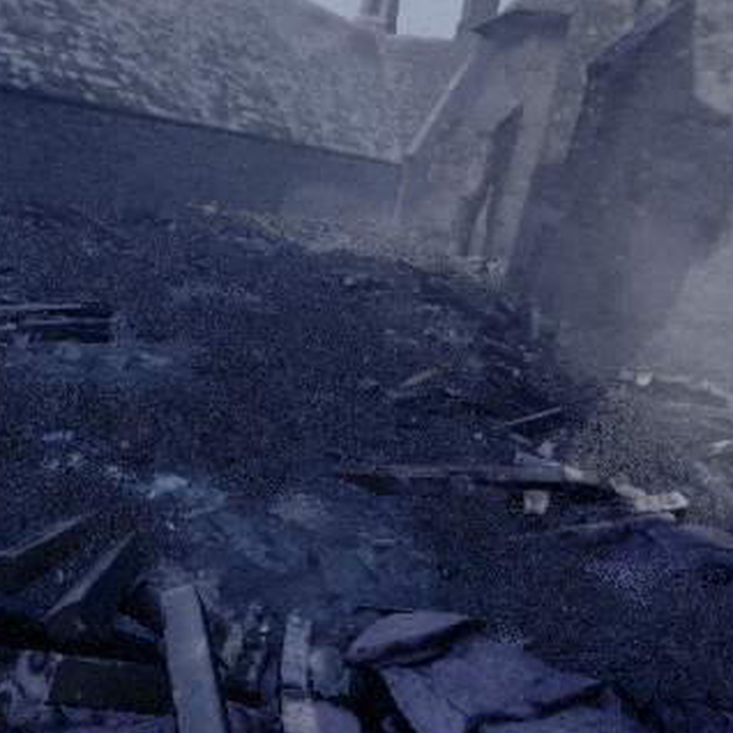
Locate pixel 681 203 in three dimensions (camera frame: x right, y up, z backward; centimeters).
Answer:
(583, 297, -1427)

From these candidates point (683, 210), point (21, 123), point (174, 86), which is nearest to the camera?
point (683, 210)

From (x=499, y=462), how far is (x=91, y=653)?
4.12m

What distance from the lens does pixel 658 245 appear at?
1454 centimetres

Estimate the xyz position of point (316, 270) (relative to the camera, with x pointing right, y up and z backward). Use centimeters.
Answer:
(-109, 198, -1587)

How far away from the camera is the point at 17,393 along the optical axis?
6.02 meters

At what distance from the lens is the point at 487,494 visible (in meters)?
5.32

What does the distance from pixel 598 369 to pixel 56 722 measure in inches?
385

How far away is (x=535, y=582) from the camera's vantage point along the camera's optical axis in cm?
475

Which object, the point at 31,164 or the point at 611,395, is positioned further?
the point at 31,164

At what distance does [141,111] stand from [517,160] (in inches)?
416

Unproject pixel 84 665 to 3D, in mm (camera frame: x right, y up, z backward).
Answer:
(-1117, -1182, -2785)

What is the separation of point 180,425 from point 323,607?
8.42 feet

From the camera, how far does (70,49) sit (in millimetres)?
18716

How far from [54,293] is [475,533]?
7.14m

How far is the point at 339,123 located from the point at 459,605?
28044 mm

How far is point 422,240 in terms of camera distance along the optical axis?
25877 mm

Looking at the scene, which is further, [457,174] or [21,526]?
[457,174]

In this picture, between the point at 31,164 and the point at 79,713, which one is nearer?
the point at 79,713

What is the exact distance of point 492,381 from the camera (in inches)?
346

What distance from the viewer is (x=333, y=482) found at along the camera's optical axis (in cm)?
622

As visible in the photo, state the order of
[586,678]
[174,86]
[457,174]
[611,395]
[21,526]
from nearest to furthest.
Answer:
[586,678] → [21,526] → [611,395] → [174,86] → [457,174]

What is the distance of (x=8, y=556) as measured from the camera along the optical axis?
341cm
